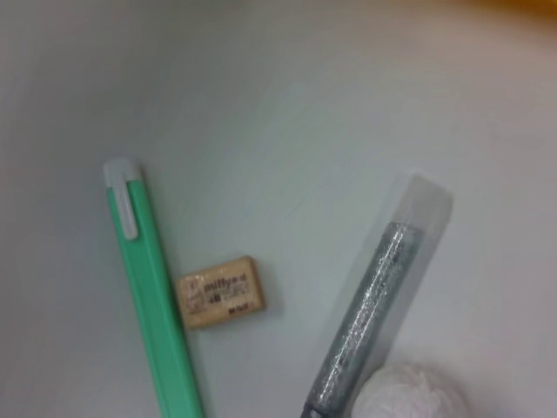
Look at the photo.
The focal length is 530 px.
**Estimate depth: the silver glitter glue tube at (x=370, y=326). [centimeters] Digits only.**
20.6

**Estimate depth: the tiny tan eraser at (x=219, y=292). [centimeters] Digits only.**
20.5

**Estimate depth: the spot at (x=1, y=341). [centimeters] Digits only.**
23.0

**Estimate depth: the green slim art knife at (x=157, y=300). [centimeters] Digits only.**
21.2

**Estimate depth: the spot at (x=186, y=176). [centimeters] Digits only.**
23.1

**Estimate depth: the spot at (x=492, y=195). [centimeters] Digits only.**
21.0

